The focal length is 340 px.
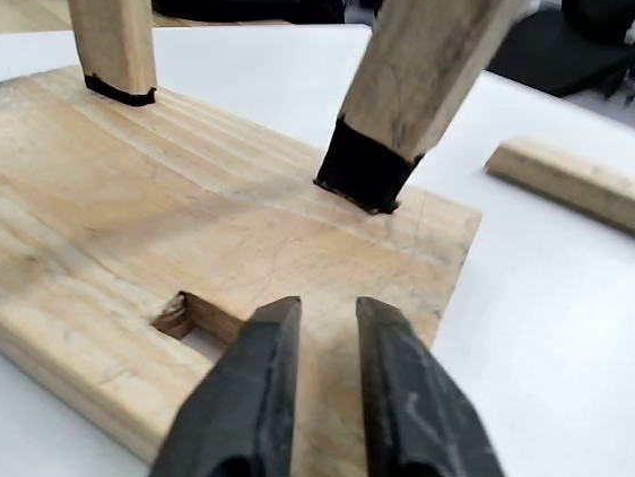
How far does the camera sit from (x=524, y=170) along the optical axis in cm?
23.6

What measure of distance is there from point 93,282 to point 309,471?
79 mm

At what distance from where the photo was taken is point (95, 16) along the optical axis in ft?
0.583

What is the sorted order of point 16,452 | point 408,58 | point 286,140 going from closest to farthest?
1. point 16,452
2. point 408,58
3. point 286,140

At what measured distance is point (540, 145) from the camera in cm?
24.9

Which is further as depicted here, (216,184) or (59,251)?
(216,184)

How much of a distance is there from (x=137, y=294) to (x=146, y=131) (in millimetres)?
102

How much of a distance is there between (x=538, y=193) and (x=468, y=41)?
15.6 cm

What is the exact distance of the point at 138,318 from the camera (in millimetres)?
92

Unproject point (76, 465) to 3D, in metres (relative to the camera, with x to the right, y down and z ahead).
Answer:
(-0.062, 0.058, 0.082)

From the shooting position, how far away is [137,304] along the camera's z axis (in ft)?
0.315

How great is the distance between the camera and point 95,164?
0.474ft

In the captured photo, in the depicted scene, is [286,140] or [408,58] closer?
[408,58]

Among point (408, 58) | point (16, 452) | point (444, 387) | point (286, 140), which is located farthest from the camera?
point (286, 140)

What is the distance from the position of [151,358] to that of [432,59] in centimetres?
13.3

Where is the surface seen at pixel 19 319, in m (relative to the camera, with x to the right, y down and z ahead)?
(-0.077, 0.021, 0.087)

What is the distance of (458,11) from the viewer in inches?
4.62

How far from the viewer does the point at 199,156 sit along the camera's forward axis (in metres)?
0.162

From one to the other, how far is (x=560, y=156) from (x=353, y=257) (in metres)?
0.199

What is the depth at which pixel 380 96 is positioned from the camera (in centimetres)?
14.5

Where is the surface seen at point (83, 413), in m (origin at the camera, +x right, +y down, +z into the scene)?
(-0.062, 0.046, 0.086)

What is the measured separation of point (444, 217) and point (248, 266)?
0.092 meters

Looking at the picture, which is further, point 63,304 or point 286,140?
point 286,140
